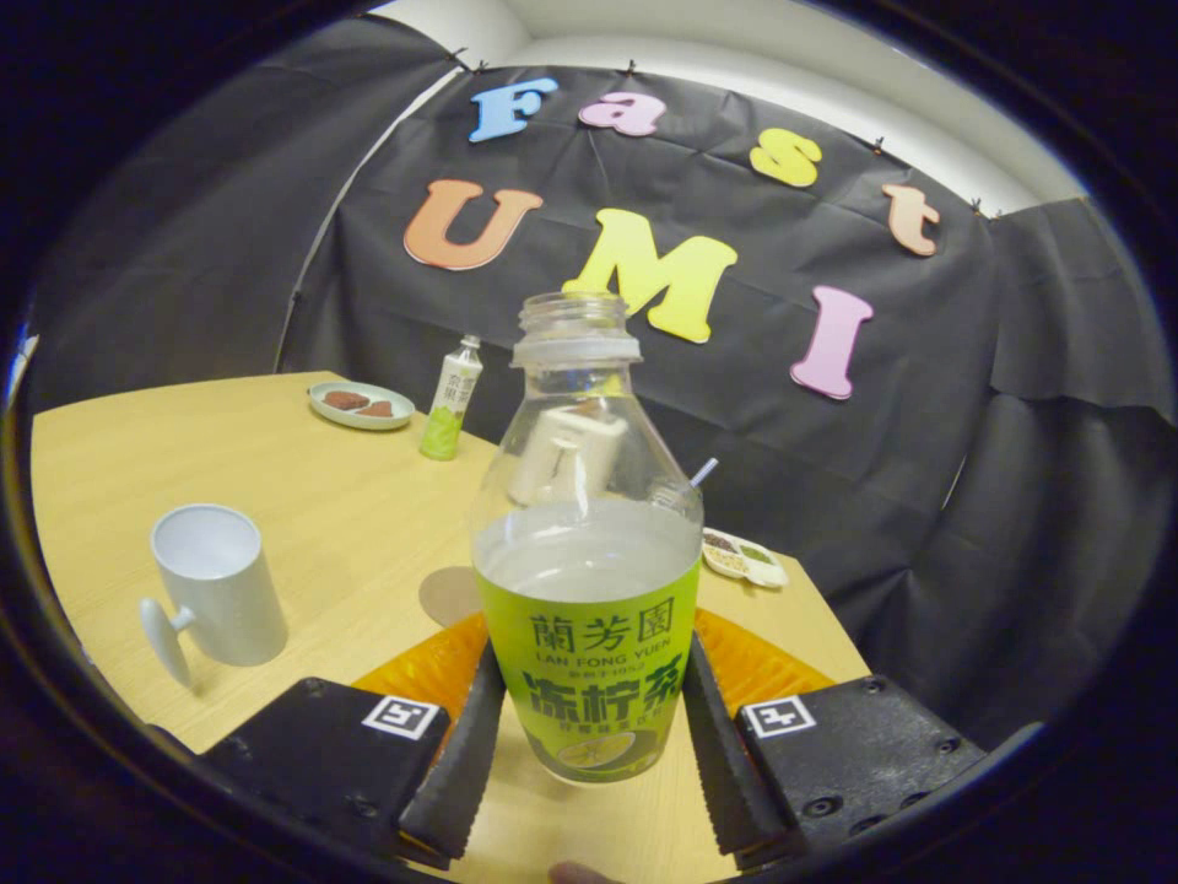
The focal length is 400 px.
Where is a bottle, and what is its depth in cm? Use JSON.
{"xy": [589, 501], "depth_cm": 8.9}
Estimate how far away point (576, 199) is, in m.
0.75
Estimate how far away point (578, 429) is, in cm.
9.4
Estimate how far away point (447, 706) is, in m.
0.07
